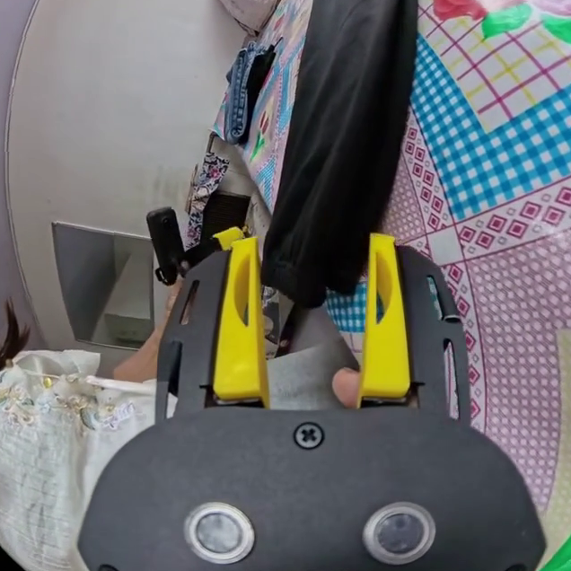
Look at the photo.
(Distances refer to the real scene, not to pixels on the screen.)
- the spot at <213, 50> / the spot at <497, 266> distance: 230.4 cm
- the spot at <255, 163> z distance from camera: 61.7 cm
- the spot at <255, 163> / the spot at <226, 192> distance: 159.2 cm
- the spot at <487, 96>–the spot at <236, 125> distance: 88.6 cm
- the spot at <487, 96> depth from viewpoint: 8.7 cm
